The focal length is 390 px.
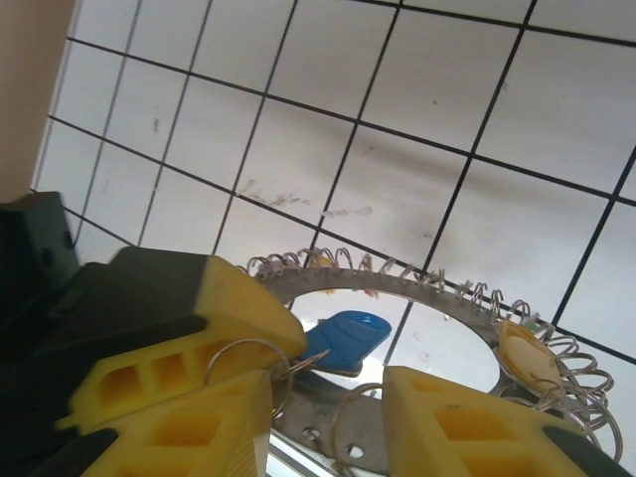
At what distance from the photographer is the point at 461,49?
30.7 centimetres

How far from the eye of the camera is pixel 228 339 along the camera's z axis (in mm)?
106

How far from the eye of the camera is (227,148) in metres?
0.395

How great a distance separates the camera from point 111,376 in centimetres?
9.6

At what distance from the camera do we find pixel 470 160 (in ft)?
1.004

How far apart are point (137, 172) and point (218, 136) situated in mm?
115

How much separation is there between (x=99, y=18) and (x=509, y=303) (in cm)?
54.2

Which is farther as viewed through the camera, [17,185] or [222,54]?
[17,185]

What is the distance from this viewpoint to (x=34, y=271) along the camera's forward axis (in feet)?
0.375

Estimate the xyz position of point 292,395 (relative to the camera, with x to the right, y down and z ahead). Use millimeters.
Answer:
(-7, 44, 112)

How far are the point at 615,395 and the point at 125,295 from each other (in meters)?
0.319

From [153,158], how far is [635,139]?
1.423 ft

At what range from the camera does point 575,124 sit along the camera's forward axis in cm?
27.8

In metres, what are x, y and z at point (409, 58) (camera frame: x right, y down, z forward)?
(0.076, -0.153, 0.323)

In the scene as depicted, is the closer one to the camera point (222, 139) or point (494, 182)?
point (494, 182)

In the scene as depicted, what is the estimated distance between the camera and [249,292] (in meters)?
0.121
